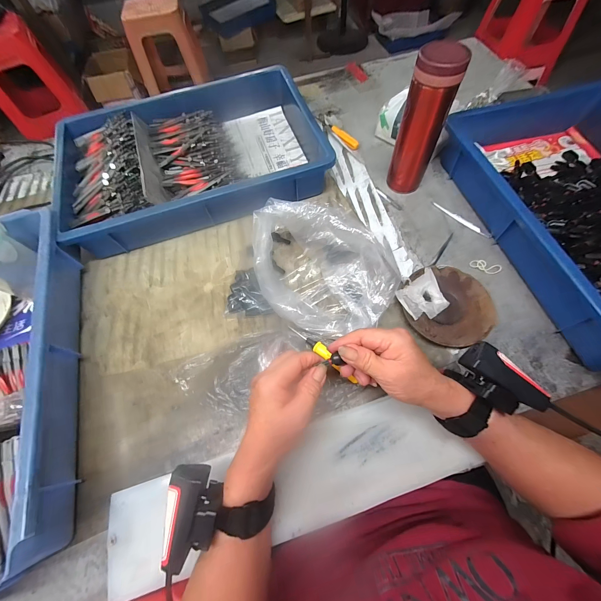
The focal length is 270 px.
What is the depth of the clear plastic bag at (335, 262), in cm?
36.5
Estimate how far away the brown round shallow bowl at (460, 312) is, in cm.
37.1
